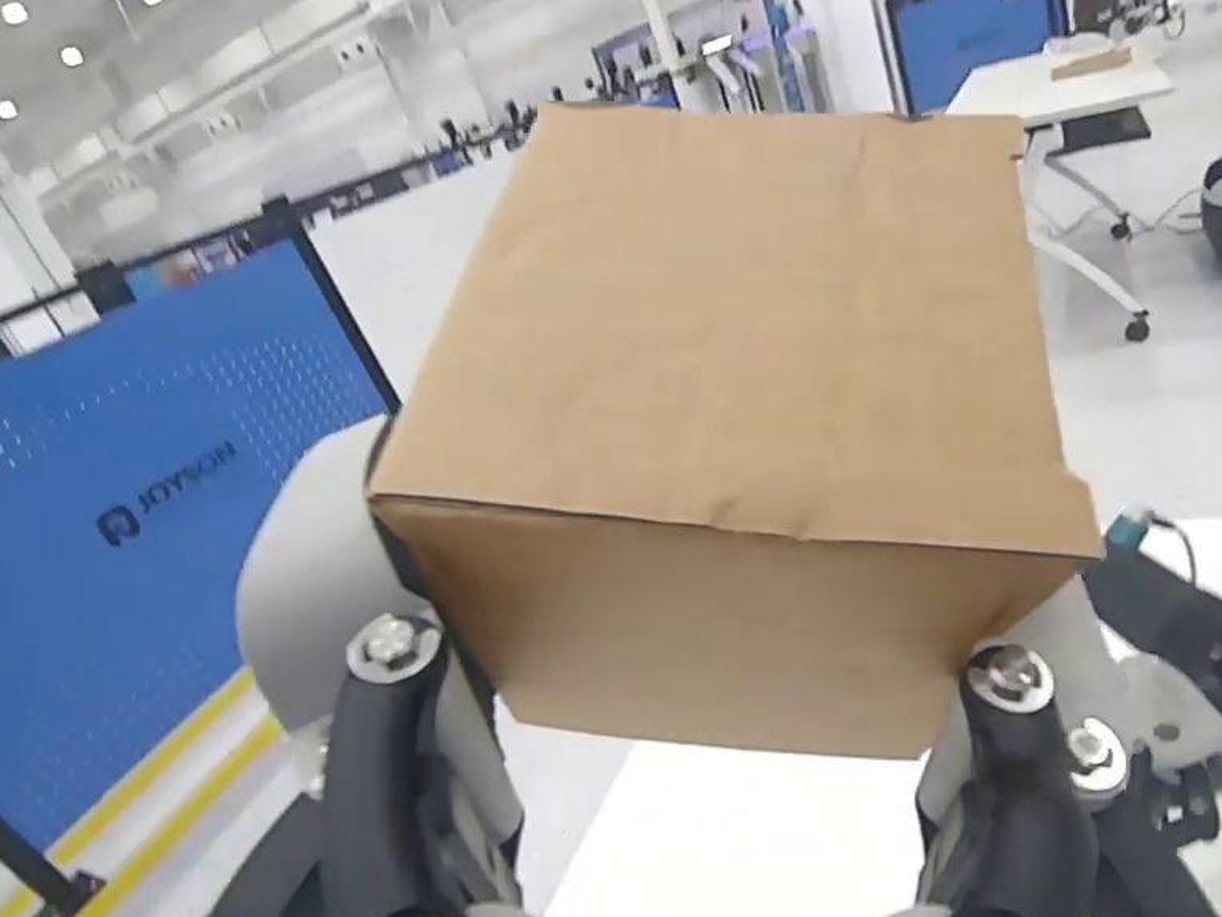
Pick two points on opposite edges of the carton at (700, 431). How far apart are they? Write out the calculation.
Physical size ~ 7.5 cm
Edges: (397, 425), (1060, 440)
Apparent size = sqrt((1060 - 397)**2 + (440 - 425)**2) = 663 px
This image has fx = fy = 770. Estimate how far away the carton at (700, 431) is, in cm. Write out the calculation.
Depth = focal length * physical size / apparent size = 770 * 7.5 / 663 = 8.7 cm
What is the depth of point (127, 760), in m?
1.767
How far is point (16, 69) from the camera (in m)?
5.442
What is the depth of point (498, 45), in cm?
519.6
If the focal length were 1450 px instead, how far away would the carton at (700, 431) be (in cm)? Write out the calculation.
Depth = focal length * physical size / apparent size = 1450 * 7.5 / 663 = 16.4 cm
